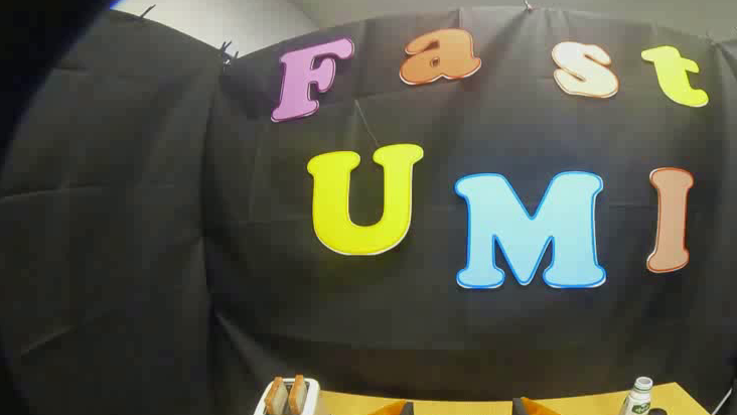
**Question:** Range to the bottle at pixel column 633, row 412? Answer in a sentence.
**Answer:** The bottle at pixel column 633, row 412 is at a depth of 0.362 m.

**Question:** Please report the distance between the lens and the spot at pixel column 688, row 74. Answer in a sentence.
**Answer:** Relative to the camera, the spot at pixel column 688, row 74 sits at a depth of 0.561 m.

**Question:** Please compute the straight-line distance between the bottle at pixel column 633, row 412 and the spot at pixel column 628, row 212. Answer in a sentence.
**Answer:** As the crow flies, the bottle at pixel column 633, row 412 to the spot at pixel column 628, row 212 is 0.543 m.

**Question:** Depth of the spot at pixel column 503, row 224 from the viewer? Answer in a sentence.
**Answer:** The range from the camera to the spot at pixel column 503, row 224 is 0.704 m.

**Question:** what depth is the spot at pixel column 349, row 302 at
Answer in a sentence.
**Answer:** The camera depth at the spot at pixel column 349, row 302 is 0.814 m.

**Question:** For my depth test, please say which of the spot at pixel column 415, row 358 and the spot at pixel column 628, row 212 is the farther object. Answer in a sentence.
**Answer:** Of the spot at pixel column 415, row 358 and the spot at pixel column 628, row 212, the one farther from the camera is the spot at pixel column 415, row 358.

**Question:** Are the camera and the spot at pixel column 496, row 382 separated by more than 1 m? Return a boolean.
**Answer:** False

